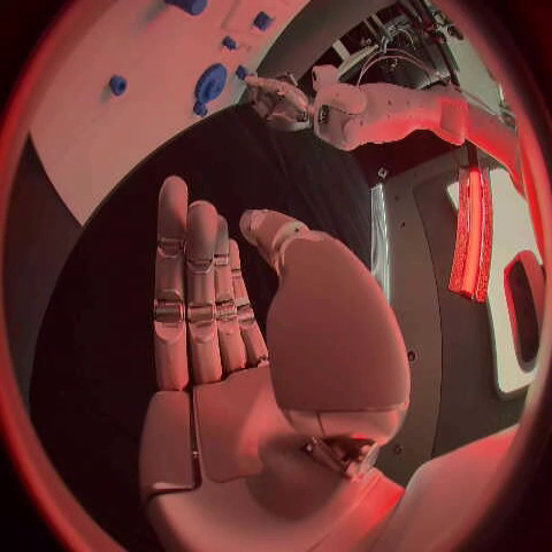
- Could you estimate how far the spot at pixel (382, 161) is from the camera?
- The depth is 2000 mm.
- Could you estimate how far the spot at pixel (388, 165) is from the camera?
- The depth is 1986 mm.
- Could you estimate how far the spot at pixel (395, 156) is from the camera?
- The depth is 1833 mm.
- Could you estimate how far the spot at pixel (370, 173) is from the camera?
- The depth is 2243 mm.
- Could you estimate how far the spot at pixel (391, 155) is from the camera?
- The depth is 1850 mm.
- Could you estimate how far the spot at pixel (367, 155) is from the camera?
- The depth is 2045 mm.
